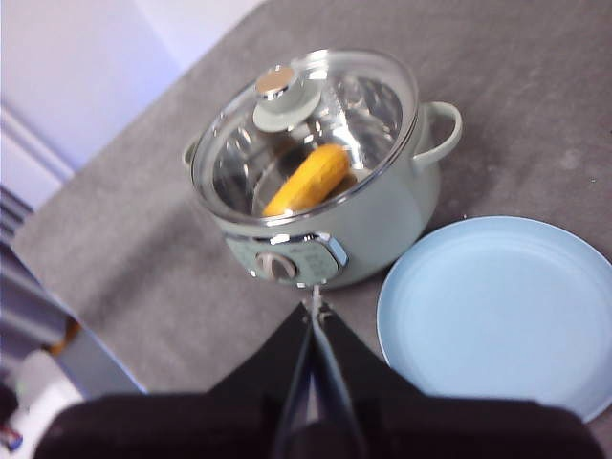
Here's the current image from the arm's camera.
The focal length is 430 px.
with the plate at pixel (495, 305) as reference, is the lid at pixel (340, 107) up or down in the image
up
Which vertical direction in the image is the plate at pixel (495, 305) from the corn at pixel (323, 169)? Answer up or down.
down
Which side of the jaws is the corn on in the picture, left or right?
right
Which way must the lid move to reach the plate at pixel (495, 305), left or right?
right
